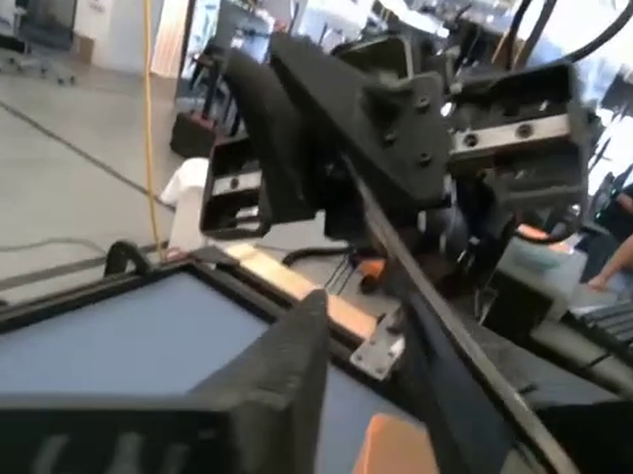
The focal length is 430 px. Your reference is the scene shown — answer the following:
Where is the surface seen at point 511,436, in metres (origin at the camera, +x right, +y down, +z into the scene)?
(0.026, 0.026, 0.055)

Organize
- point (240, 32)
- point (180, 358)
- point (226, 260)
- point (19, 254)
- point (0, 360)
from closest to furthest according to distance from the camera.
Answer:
1. point (0, 360)
2. point (180, 358)
3. point (226, 260)
4. point (19, 254)
5. point (240, 32)

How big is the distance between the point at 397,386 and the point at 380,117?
43.5cm

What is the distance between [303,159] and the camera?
173mm

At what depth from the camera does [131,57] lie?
18.881ft

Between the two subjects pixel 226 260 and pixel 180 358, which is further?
pixel 226 260

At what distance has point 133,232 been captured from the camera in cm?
256.5

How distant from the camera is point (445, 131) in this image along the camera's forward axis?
18.2cm

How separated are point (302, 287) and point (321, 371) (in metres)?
0.624

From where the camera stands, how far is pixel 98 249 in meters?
2.281

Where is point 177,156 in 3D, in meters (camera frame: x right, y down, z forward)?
(-1.276, -0.746, 3.961)

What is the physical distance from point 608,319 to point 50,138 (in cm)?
388.2

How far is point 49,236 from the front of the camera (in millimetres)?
2239

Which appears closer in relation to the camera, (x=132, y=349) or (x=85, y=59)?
(x=132, y=349)

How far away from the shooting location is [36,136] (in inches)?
133.72

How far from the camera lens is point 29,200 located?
98.01 inches

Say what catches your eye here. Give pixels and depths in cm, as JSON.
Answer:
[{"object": "metal spoon", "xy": [470, 349], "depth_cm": 7.1}]

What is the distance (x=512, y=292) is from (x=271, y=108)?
0.752m
